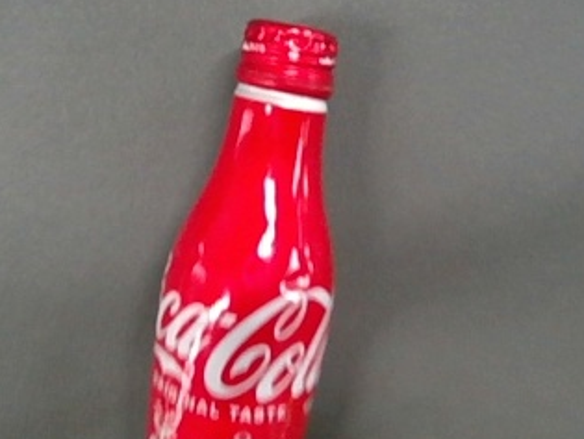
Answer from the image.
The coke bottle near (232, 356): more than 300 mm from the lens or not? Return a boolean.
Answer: False
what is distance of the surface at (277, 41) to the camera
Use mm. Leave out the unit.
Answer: 190
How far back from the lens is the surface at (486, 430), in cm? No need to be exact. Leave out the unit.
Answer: 26
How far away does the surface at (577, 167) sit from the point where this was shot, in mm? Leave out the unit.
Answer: 240
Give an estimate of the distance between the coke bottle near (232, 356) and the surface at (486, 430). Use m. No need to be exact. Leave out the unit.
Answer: 0.12
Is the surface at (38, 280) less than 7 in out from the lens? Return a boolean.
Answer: False
